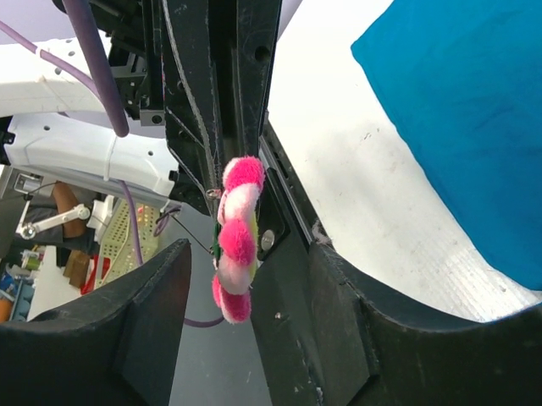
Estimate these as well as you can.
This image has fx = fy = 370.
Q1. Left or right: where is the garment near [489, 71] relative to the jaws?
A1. Right

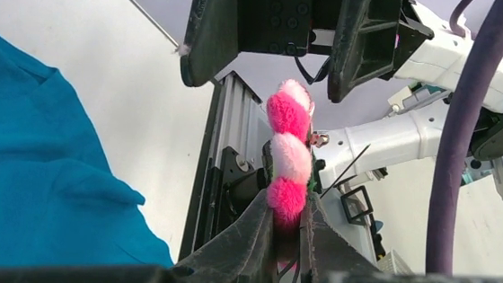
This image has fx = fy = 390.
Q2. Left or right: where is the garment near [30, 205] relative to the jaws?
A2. Left

